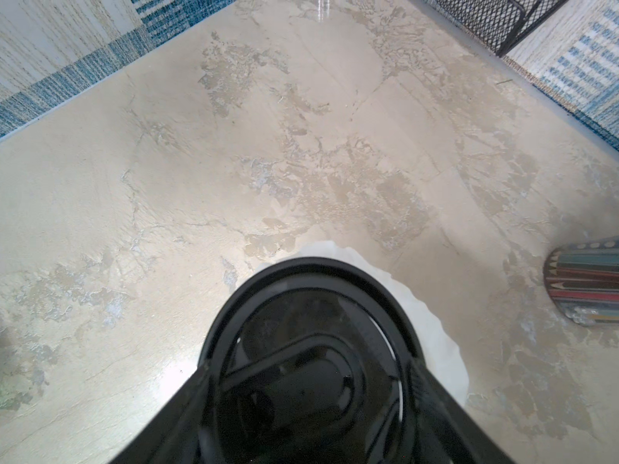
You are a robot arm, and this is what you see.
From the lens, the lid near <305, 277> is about 4.3 inches away.
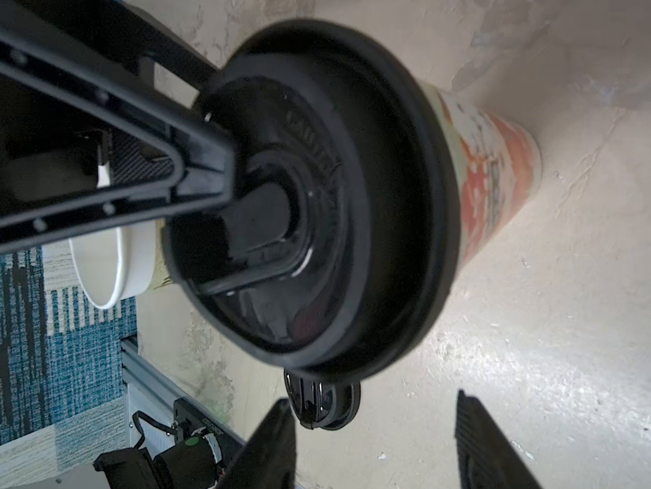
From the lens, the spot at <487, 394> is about 9.9 inches away.
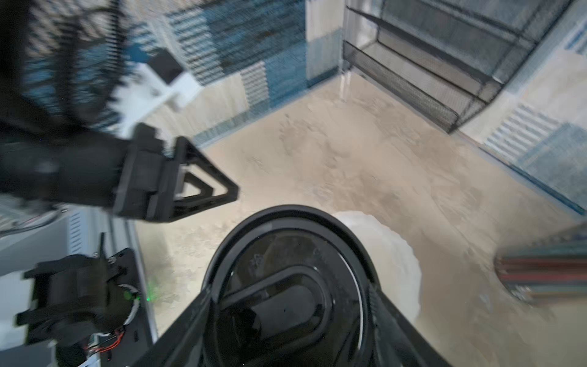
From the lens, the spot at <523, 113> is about 15.8 inches away.
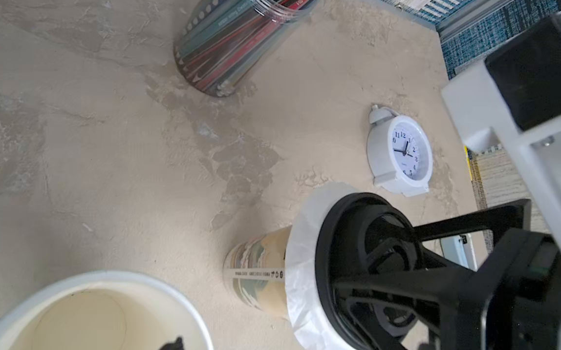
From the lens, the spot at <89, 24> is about 12.6 inches away.
